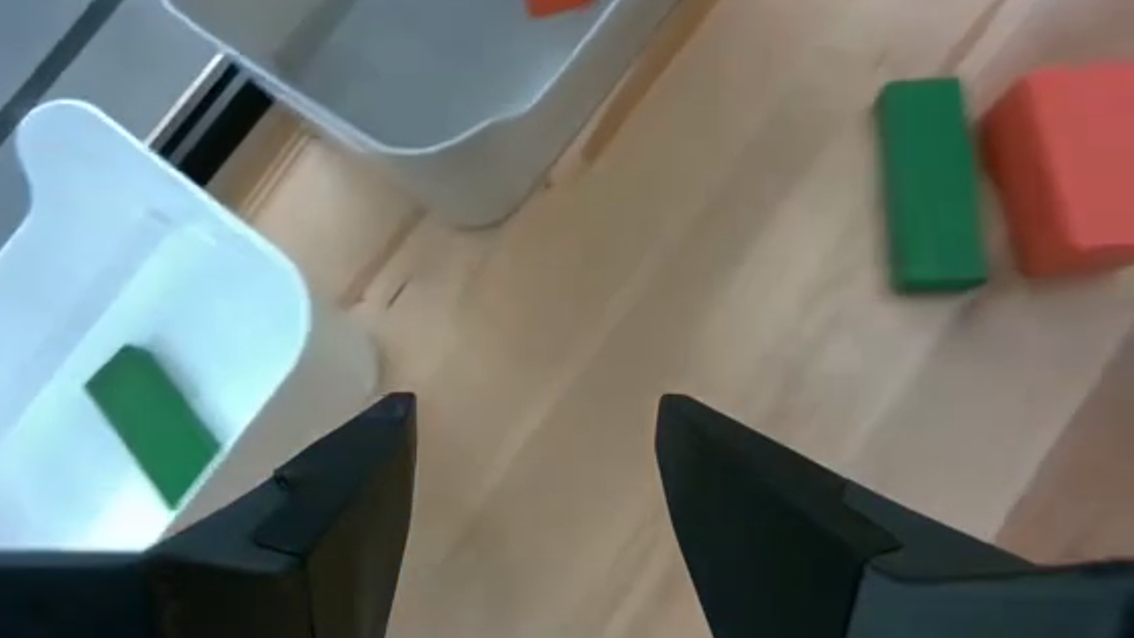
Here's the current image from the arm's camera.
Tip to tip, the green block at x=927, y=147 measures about 75 millimeters.
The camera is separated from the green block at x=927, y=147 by 221 millimeters.
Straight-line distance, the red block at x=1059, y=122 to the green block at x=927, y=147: 34 millimeters.
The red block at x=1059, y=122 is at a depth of 200 millimeters.
